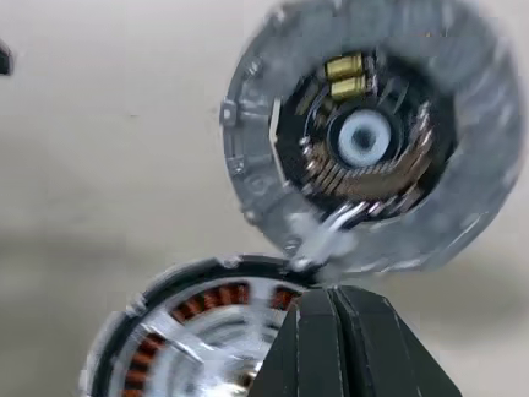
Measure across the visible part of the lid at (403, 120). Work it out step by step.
Actual size ≈ 8.5 cm
Edges: (222, 132), (522, 113)
Size in the image = √((522 - 222)² + (132 - 113)²) = 301 px
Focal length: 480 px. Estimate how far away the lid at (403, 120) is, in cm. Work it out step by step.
Distance = focal length · actual size / size in the image = 480 · 8.5 / 301 = 13.6 cm
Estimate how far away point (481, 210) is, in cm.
13.8
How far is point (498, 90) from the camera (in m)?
0.13
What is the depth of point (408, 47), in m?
0.13
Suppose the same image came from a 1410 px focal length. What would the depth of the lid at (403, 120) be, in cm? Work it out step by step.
Distance = focal length · actual size / size in the image = 1410 · 8.5 / 301 = 39.8 cm
